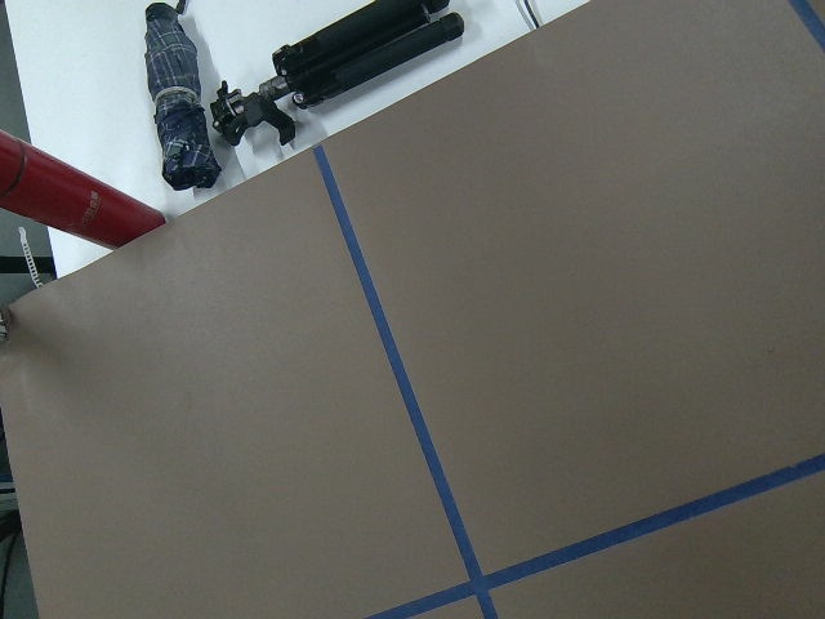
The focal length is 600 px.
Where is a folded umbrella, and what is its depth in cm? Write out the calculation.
Pixel: (178, 97)
Opposite edges: (152, 100), (199, 92)
Apparent size = sqrt((199 - 152)**2 + (100 - 92)**2) = 48 px
True size ~ 5.4 cm
Distance from the camera = focal length * true size / apparent size = 600 * 5.4 / 48 = 67.5 cm
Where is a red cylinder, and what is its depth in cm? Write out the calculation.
Pixel: (65, 200)
Opposite edges: (55, 229), (84, 173)
Apparent size = sqrt((84 - 55)**2 + (229 - 173)**2) = 63 px
True size ~ 6.2 cm
Distance from the camera = focal length * true size / apparent size = 600 * 6.2 / 63 = 59.0 cm
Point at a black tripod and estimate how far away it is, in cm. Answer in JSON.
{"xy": [348, 52], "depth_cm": 63.6}
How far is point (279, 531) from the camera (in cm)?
50.2
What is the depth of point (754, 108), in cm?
45.8
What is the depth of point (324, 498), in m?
0.496
